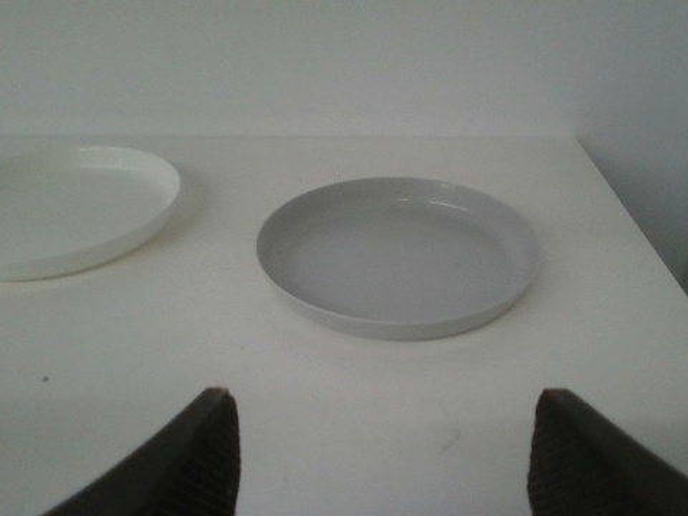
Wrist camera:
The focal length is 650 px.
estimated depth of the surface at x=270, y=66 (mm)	606
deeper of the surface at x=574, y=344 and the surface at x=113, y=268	surface at x=113, y=268
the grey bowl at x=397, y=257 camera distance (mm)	449
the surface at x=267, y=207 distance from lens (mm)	512
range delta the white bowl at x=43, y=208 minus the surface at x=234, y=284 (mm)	83
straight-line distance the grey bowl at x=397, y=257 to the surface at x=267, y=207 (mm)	123
